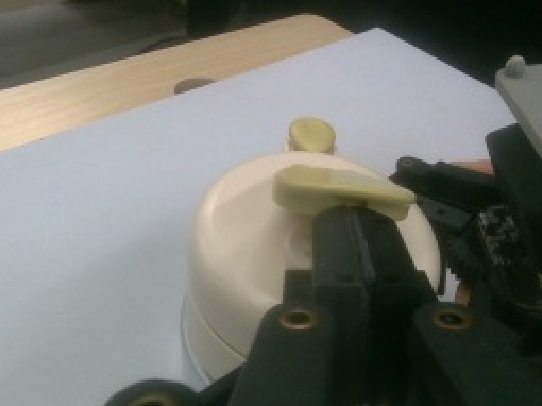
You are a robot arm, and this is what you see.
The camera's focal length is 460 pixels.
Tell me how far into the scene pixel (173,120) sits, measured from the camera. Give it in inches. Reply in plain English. It's roughly 14.5 inches from the lens.
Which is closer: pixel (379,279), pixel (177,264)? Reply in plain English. The closer one is pixel (379,279).
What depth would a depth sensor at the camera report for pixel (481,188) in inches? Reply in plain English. Approximately 6.8 inches.
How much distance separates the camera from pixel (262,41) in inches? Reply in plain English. Its depth is about 21.0 inches.
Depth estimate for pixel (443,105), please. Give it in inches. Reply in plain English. 17.6 inches, roughly.
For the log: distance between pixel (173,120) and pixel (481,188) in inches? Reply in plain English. Straight line: 10.1 inches.
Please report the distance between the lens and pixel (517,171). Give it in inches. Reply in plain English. 4.9 inches, roughly.
